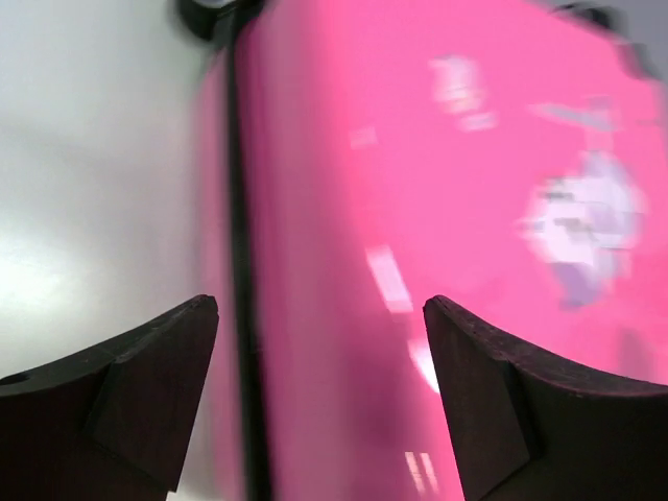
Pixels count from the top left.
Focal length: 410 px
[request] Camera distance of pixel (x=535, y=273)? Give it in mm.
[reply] Pixel (x=535, y=273) sits about 223 millimeters away.
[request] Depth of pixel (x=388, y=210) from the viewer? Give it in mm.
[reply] 187 millimeters or so.
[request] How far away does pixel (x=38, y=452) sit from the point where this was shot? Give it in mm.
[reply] Pixel (x=38, y=452) sits about 62 millimeters away.
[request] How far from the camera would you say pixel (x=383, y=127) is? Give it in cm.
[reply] Pixel (x=383, y=127) sits about 19.5 centimeters away.
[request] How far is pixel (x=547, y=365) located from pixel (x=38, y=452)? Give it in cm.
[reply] 9.1 centimeters or so.
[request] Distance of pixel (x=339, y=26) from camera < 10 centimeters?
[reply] nope
